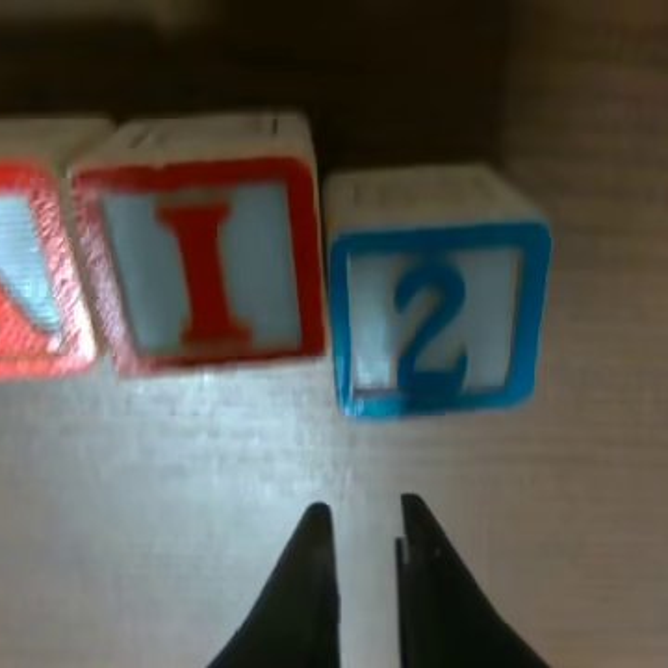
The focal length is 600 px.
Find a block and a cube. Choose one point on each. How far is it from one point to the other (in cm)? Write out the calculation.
Block: at (436, 232), depth ≈ 7.8 cm
Cube: at (193, 186), depth ≈ 7.3 cm
Offset across the image ≈ 3.1 cm
Depth offset = 7.8 - 7.3 = 0.5 cm
Straight-line distance = √(offset across the image² + depth offset²) = √(3.1² + 0.5²) = 3.1 cm
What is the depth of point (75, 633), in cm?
15.4
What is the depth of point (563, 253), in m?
0.114
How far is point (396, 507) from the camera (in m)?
0.142
